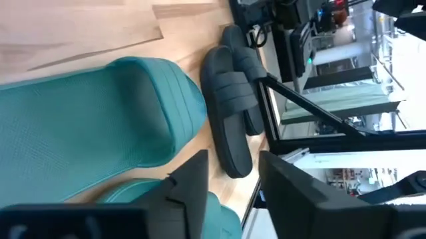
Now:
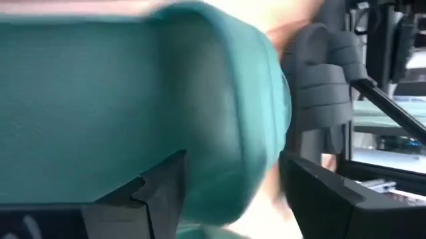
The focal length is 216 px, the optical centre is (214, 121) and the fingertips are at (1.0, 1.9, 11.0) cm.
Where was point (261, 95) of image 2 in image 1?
[176, 100]
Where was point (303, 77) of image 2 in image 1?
[216, 82]
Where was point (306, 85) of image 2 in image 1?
[218, 88]
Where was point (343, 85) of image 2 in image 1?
[245, 84]
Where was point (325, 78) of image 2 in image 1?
[230, 81]
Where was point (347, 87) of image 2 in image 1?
[249, 85]
